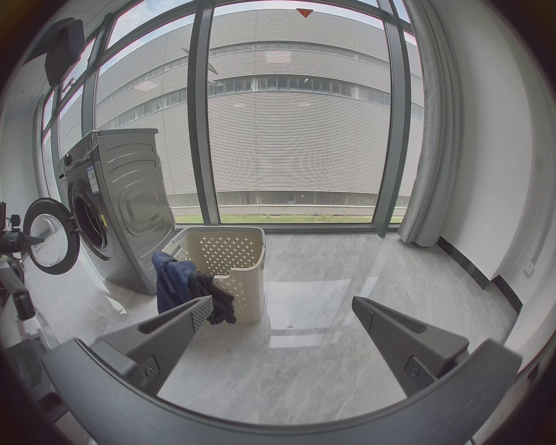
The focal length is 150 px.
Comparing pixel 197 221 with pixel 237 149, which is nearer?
pixel 237 149

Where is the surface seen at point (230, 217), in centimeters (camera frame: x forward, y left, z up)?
(128.4, 41.2, 3.6)

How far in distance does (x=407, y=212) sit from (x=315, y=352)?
123.4 centimetres

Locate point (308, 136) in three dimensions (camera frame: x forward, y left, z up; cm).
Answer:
(98.7, -21.7, 62.0)

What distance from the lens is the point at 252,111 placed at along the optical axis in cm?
90.2

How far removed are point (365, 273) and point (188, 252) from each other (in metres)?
0.985

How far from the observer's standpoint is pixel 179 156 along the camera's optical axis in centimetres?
100.5

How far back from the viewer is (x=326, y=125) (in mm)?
949

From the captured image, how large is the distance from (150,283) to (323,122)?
1.476 meters

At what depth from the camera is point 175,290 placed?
1.292 feet

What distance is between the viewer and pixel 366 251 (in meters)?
1.019

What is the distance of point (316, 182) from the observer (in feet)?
3.787

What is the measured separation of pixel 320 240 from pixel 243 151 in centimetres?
90.2

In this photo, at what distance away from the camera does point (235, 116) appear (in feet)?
2.996

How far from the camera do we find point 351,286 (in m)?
0.745

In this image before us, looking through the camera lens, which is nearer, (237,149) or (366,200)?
(237,149)

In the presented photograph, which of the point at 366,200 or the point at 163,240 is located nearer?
the point at 163,240
